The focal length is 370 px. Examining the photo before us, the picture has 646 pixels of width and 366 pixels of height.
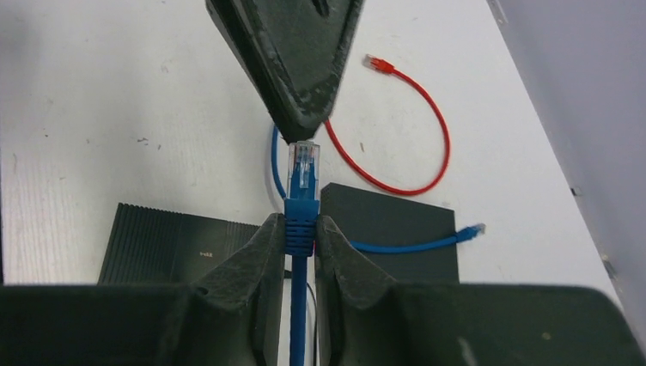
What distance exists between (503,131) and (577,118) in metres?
0.142

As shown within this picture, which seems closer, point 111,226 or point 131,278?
point 131,278

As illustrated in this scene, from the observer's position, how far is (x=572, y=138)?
2.014 ft

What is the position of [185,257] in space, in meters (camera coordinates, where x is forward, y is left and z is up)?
(0.299, 0.112, -0.060)

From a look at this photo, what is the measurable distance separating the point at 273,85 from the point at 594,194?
65.0 centimetres

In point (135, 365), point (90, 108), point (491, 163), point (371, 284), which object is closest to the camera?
point (135, 365)

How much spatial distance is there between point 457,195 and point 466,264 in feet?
0.283

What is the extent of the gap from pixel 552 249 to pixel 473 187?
14.8cm

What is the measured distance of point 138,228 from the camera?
29.1 centimetres

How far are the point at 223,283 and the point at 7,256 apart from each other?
0.954ft

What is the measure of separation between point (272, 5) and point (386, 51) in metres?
0.438

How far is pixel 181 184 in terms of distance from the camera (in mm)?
341

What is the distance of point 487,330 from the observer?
3.2 cm

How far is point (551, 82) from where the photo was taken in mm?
633

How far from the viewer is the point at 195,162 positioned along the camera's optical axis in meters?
0.354

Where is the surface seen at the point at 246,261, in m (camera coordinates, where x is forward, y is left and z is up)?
(0.095, 0.020, -0.020)

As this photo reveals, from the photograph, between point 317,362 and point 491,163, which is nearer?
point 317,362

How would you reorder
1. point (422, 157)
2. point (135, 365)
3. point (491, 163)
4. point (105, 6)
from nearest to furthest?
point (135, 365), point (105, 6), point (422, 157), point (491, 163)

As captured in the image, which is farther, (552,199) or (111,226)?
(552,199)

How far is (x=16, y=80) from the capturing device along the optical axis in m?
0.310

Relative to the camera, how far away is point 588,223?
59.4 centimetres

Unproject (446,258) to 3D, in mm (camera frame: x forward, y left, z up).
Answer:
(412, -133, -81)

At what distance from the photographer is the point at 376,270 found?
9.1 cm
